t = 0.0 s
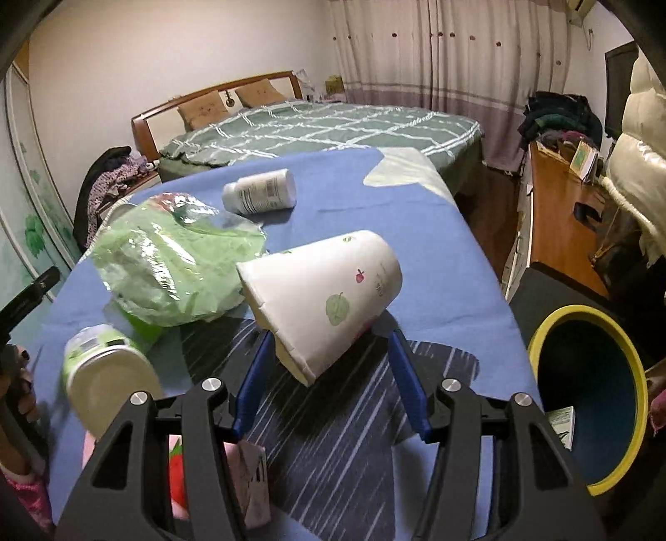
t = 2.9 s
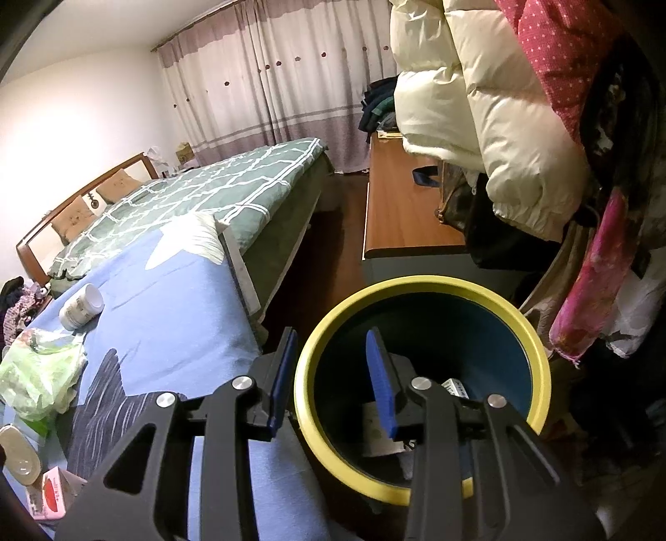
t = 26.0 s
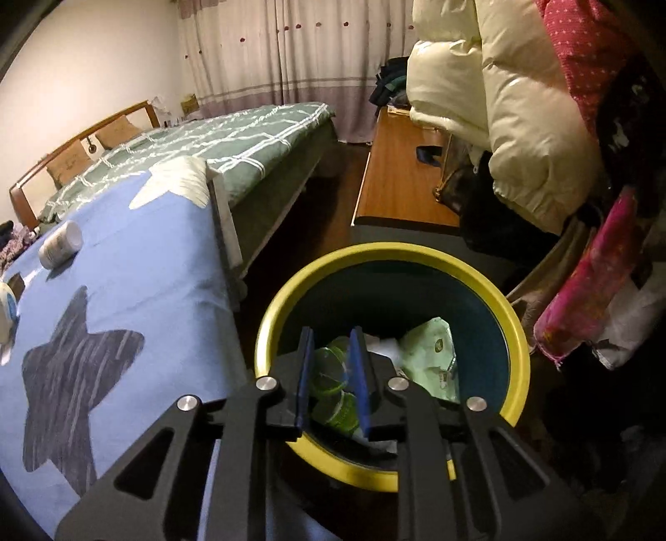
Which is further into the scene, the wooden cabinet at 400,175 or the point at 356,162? point at 356,162
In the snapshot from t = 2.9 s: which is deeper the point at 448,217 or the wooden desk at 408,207 wooden desk at 408,207
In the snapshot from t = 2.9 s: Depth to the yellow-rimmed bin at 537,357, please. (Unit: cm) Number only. 16.5
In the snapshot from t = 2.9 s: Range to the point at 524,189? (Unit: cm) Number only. 15.6
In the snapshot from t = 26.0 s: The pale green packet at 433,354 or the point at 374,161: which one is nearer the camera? pale green packet at 433,354
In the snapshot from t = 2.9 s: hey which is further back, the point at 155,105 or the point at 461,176 point at 155,105
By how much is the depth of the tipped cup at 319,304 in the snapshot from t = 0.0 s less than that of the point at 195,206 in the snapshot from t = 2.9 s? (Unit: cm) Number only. 98.0
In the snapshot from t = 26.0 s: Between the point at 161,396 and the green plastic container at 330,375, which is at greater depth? green plastic container at 330,375
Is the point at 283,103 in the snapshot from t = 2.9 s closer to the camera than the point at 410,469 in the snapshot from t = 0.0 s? Nope
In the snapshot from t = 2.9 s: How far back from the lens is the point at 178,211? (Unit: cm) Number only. 115.8
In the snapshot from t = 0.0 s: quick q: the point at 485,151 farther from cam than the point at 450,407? Yep
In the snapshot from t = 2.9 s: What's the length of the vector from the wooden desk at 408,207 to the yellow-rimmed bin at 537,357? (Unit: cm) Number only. 57.7
